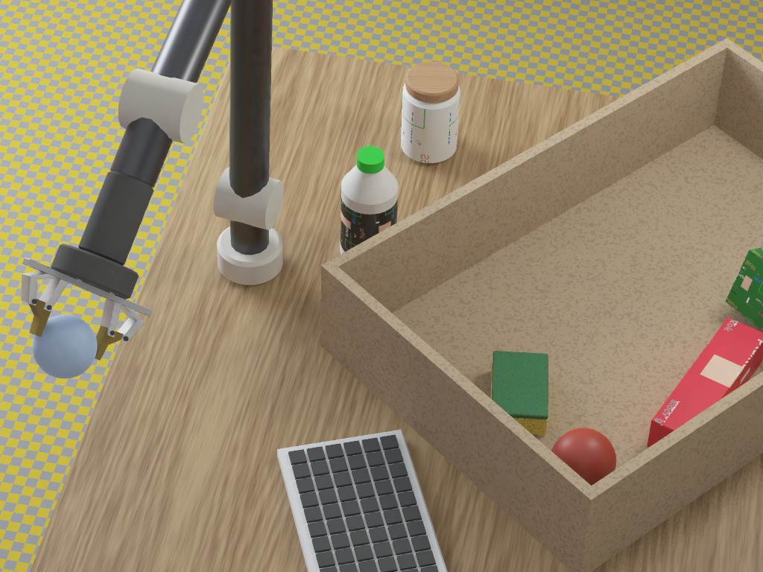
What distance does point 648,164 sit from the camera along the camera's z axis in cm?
260.4

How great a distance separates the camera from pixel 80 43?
12.377 feet

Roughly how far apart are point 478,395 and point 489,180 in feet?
1.021

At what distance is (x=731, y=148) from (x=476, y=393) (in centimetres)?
60.6

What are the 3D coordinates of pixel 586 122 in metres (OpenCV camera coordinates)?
(0.226, -0.180, 2.474)

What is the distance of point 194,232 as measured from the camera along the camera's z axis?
2508 millimetres

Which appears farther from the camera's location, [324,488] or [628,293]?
[628,293]

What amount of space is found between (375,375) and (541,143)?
332 mm

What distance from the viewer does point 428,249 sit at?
2398mm

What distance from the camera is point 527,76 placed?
374.0 cm

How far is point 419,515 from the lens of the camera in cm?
220.7

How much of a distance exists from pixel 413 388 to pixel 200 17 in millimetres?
459

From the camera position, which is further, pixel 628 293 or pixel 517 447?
pixel 628 293

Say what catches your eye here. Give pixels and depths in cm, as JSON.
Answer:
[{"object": "sponge", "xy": [522, 387], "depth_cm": 230.7}, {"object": "ball", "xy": [65, 347], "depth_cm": 195.5}]

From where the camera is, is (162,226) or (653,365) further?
(162,226)

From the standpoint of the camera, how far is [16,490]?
308.3cm

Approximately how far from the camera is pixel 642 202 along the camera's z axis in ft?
8.388

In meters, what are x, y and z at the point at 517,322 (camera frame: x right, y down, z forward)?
(0.146, 0.039, 2.418)
